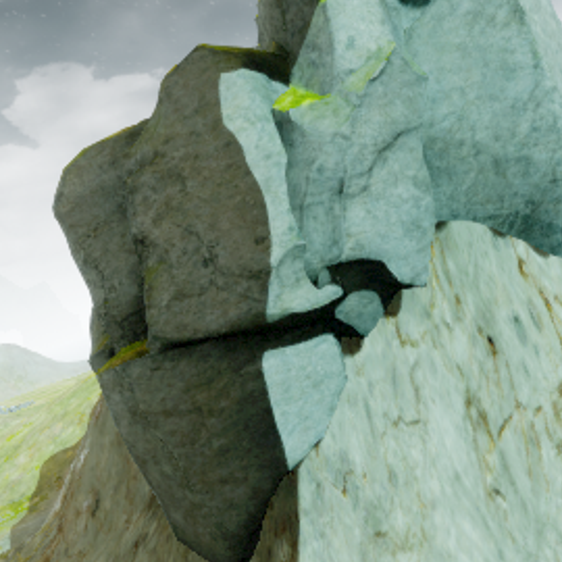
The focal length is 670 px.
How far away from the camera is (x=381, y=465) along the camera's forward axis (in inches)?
583

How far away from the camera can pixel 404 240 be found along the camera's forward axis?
14288mm

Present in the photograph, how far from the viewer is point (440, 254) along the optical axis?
14526mm

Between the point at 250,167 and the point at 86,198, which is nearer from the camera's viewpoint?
the point at 250,167

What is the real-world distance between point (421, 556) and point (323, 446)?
10.2 feet

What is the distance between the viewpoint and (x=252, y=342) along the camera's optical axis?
1542 centimetres

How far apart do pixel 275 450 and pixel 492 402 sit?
4.89 meters

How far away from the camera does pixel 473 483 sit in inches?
544

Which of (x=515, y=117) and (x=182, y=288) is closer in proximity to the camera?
(x=515, y=117)

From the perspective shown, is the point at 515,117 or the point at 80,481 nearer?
the point at 515,117

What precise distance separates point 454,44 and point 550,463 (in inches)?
348

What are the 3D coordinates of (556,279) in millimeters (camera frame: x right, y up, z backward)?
(5980, 25, -13713)

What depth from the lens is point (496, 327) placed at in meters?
13.9

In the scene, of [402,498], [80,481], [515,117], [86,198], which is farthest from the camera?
[80,481]

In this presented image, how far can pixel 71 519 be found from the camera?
67.0 ft

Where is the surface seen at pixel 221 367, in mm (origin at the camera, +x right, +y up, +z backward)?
(-1190, -1834, -15311)

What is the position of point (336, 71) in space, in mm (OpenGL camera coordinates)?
(1172, 4335, -13370)

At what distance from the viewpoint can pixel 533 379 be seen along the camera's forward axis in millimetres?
13472

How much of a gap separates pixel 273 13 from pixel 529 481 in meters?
16.0

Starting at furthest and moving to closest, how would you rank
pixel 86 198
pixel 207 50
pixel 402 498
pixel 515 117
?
1. pixel 86 198
2. pixel 207 50
3. pixel 402 498
4. pixel 515 117

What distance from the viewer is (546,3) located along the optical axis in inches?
532

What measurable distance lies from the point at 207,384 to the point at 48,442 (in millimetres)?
18301

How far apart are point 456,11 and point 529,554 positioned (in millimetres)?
11190
